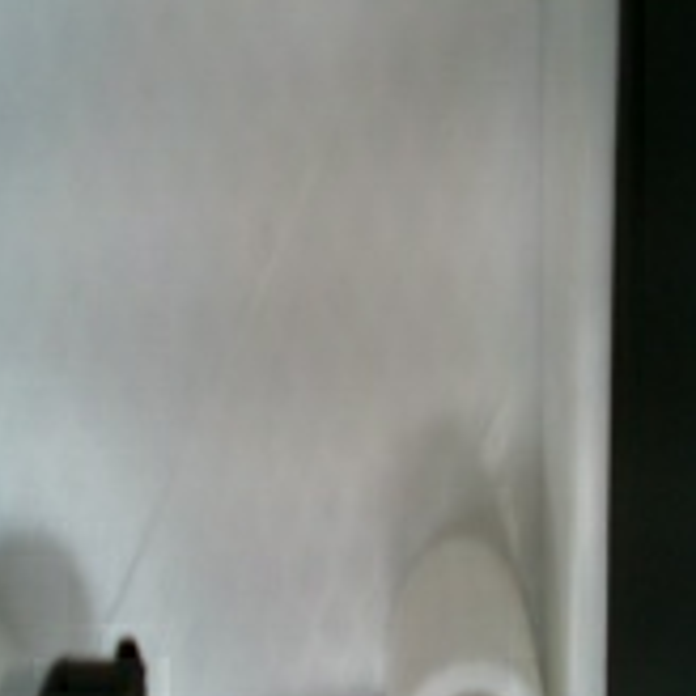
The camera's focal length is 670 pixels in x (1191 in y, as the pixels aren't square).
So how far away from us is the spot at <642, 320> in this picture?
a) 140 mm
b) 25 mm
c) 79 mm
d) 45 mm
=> a
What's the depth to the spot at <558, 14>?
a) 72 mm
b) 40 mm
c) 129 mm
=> c
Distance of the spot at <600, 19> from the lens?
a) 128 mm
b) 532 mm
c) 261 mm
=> a
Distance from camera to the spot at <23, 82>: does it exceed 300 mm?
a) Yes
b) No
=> b
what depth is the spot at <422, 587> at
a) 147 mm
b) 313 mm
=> a
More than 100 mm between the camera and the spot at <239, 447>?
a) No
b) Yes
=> b
